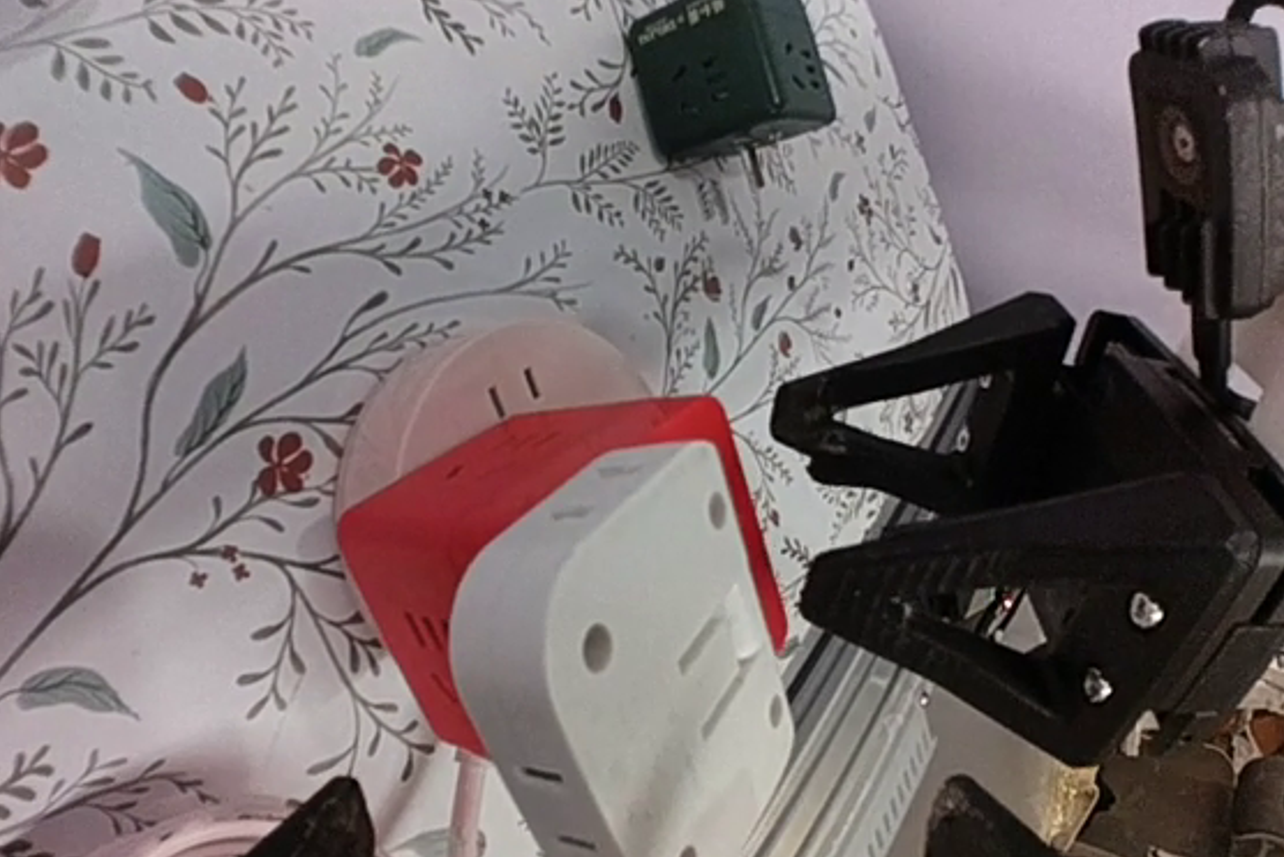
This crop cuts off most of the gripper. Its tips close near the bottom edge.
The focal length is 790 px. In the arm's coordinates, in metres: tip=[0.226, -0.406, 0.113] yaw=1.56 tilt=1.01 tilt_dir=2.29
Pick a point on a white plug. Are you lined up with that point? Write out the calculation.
White plug: at (613, 654)
Where the gripper would land if it went straight down: (645, 829)
Offset right in the image ≈ -0.006 m
Offset up in the image ≈ 0.024 m
Image right, in the arm's axes = (cos(yaw), sin(yaw)) = (cos(1.56), sin(1.56)) = (0.011, 1.000)
Image up, in the arm's axes = (-sin(yaw), cos(yaw)) = (-1.000, 0.011)
Move = offset right × image right + offset up × image up = -0.006 × (0.011, 1.000) + 0.024 × (-1.000, 0.011) = (-0.024, -0.006) m
New position = tip + move = (0.226, -0.406) + (-0.024, -0.006) = (0.202, -0.412) m
Length of the move = √((-0.024)² + (-0.006)²) = 0.025 m
Lined up (within 0.02 m)? 0.025 ≥ 0.02, so no
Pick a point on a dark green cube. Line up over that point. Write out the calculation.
Dark green cube: at (730, 70)
Where the gripper would land if it went straight down: (645, 829)
Offset right in the image ≈ 0.121 m
Offset up in the image ≈ 0.202 m
Image right, in the arm's axes = (cos(yaw), sin(yaw)) = (cos(1.56), sin(1.56)) = (0.011, 1.000)
Image up, in the arm's axes = (-sin(yaw), cos(yaw)) = (-1.000, 0.011)
Move = offset right × image right + offset up × image up = 0.121 × (0.011, 1.000) + 0.202 × (-1.000, 0.011) = (-0.201, 0.123) m
New position = tip + move = (0.226, -0.406) + (-0.201, 0.123) = (0.025, -0.283) m
Length of the move = √((-0.201)² + 0.123²) = 0.236 m
Already lined up (within 0.02 m)? 0.236 ≥ 0.02, so no
